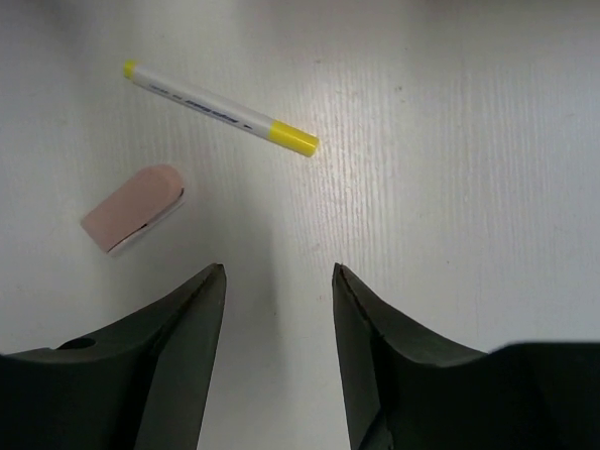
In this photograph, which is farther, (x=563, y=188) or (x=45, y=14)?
(x=563, y=188)

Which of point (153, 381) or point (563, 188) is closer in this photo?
point (153, 381)

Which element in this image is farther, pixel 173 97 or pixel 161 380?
pixel 173 97

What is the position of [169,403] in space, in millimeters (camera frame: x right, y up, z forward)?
(-28, -39, 85)

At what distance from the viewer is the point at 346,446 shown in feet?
0.897

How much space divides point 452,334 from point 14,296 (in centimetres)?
28.8

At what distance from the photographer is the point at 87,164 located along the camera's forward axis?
9.40 inches

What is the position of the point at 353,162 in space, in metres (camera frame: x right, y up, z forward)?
(0.034, 0.039, 0.251)

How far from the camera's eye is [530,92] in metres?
0.256

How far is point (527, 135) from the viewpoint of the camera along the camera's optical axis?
25.9cm

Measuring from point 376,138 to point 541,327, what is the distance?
0.176 m

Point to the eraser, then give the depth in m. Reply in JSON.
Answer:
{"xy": [134, 210], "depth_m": 0.209}

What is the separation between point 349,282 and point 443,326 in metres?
0.173

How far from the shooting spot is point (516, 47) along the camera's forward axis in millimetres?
252

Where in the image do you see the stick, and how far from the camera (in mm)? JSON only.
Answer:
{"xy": [219, 107], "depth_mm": 238}

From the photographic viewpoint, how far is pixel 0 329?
24.6 cm

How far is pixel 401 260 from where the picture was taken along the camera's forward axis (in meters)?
0.261

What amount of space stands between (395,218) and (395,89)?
8.1 centimetres

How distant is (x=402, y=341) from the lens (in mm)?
79
